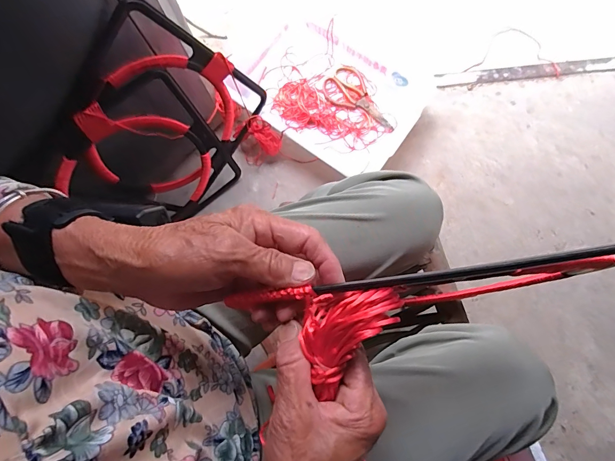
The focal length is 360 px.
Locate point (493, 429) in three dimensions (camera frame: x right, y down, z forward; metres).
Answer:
(0.155, 0.165, 0.289)

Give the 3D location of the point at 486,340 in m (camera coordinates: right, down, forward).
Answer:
(0.169, 0.103, 0.327)

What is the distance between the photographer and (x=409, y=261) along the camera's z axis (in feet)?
1.75

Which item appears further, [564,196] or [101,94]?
[564,196]

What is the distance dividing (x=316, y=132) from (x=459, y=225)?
40.1cm

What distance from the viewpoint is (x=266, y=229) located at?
0.24 metres

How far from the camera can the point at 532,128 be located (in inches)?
33.00

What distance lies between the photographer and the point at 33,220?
0.24 m

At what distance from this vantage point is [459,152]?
2.757 feet

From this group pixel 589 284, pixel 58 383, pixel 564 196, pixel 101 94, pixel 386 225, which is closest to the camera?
pixel 58 383

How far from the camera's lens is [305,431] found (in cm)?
21.0

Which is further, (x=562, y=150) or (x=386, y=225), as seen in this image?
(x=562, y=150)

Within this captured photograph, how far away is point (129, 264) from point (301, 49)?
0.81 meters

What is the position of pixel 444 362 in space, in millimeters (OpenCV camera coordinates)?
(129, 123, 327)

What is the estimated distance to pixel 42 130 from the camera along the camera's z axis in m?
0.56

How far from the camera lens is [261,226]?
0.779ft

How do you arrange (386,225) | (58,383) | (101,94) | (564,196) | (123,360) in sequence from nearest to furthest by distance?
(58,383) < (123,360) < (386,225) < (101,94) < (564,196)

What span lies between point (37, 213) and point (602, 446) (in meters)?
1.00

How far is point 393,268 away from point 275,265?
355mm

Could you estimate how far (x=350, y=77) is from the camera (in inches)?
34.36

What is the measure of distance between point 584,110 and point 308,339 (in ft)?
3.25

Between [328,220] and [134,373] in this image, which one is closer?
[134,373]

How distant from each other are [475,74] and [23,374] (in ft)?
3.27
